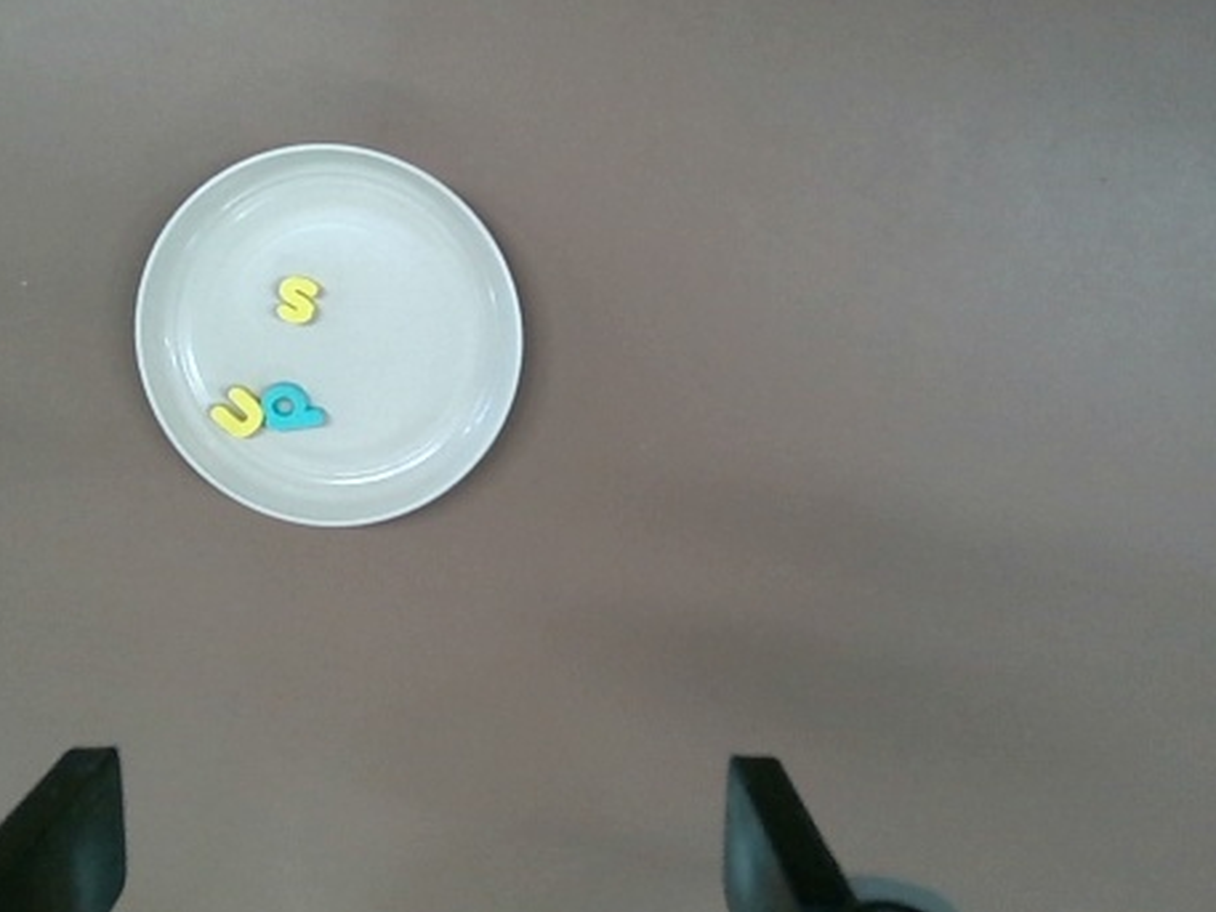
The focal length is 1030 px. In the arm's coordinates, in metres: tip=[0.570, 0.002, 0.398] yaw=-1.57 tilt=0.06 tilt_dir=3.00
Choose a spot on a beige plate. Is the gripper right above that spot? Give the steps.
Beige plate: at (416, 293)
Where the gripper would land: (480, 384)
Error right in the picture ~ -0.033 m
Error up in the picture ~ 0.049 m
Picture right, in the arm's axes = (cos(yaw), sin(yaw)) = (cos(-1.57), sin(-1.57)) = (0.001, -1.000)
Picture up, in the arm's axes = (-sin(yaw), cos(yaw)) = (1.000, 0.001)
Move = error right * picture right + error up * picture up = -0.033 * (0.001, -1.000) + 0.049 * (1.000, 0.001) = (0.049, 0.033) m
Target = tip + move = (0.570, 0.002) + (0.049, 0.033) = (0.619, 0.035) m
Distance to move = sqrt(0.049**2 + 0.033**2) = 0.059 m
Lined up (within 0.02 m)? 0.059 >= 0.02, so no
